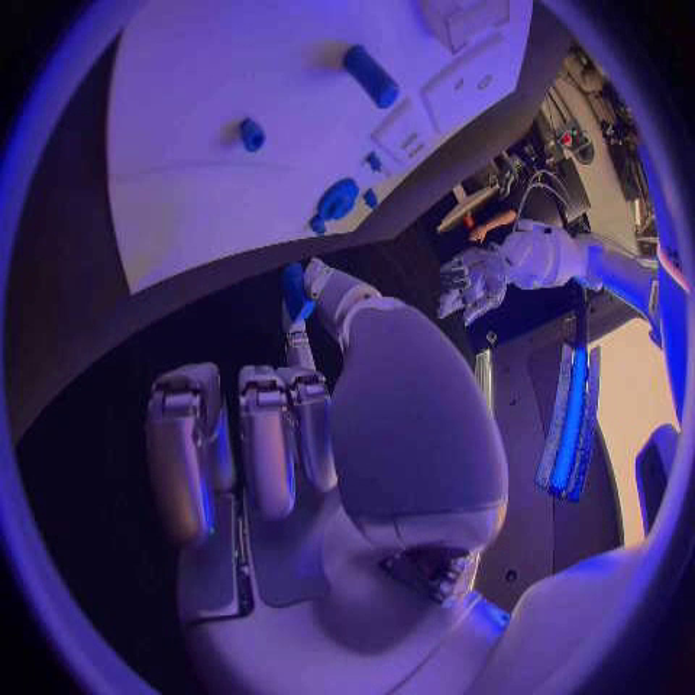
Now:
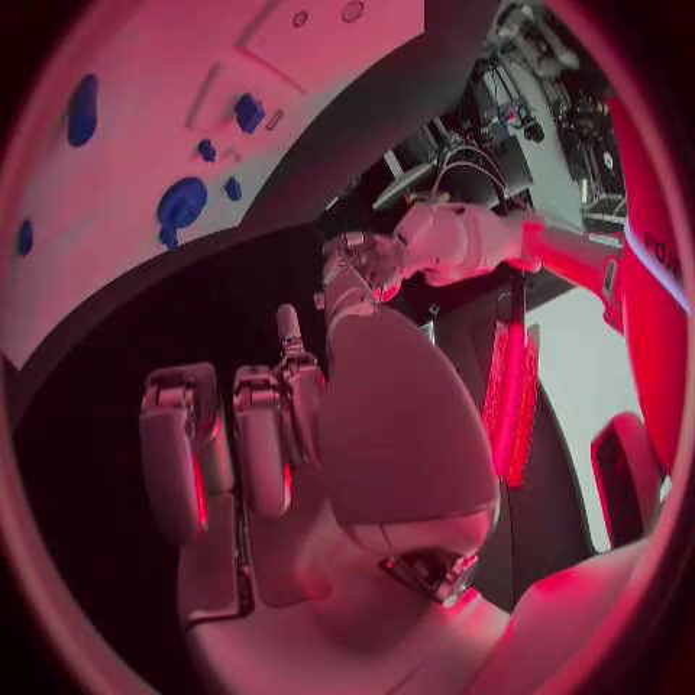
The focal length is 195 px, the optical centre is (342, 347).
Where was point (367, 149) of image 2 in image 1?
[454, 178]
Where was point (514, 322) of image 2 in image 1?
[579, 344]
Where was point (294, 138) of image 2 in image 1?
[419, 166]
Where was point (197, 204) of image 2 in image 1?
[350, 204]
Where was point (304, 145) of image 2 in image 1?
[421, 172]
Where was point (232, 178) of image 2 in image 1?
[370, 189]
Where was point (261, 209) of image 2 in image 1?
[371, 221]
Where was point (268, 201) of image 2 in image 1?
[379, 215]
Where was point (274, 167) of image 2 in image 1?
[397, 186]
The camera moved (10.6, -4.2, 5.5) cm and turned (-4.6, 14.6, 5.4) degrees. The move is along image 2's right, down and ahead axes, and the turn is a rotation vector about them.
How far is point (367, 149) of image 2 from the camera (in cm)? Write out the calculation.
Match in image 1: (454, 178)
Lens distortion: too large to triangulate
Estimated depth ≈ 39.3 cm
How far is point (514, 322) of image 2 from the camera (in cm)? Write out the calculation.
Match in image 1: (579, 344)
Lens distortion: too large to triangulate
Estimated depth ≈ 43.2 cm
